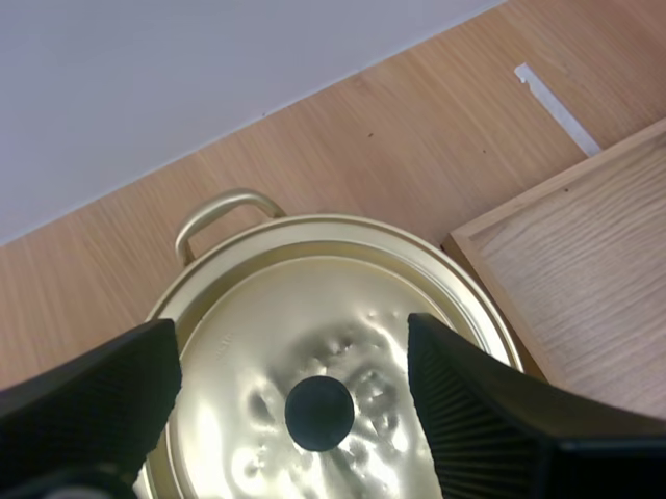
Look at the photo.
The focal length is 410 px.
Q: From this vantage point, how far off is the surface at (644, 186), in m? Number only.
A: 0.264
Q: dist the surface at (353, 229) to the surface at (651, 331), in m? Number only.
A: 0.193
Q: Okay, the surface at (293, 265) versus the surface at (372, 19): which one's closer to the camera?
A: surface at (293, 265)
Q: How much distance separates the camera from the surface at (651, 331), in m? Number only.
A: 0.236
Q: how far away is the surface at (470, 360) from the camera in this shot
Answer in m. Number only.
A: 0.087
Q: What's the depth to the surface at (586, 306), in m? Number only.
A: 0.242
